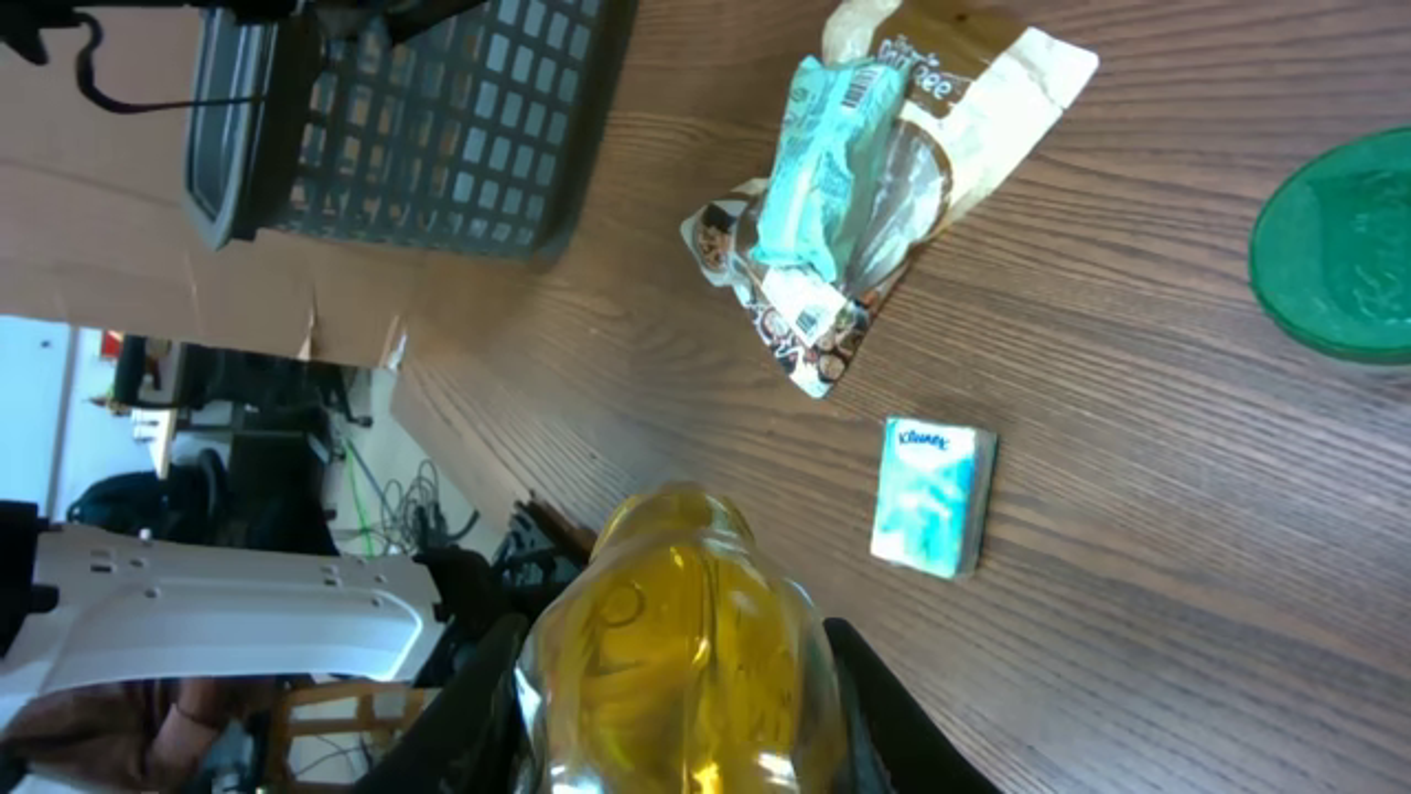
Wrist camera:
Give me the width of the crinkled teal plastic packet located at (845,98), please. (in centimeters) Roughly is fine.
6 centimeters
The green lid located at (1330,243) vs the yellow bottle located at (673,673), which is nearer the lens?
The yellow bottle
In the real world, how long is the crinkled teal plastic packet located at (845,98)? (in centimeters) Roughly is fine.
11 centimeters
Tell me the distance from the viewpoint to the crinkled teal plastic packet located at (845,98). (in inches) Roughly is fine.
15 inches
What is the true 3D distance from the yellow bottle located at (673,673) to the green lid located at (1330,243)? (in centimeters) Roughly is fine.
24 centimeters
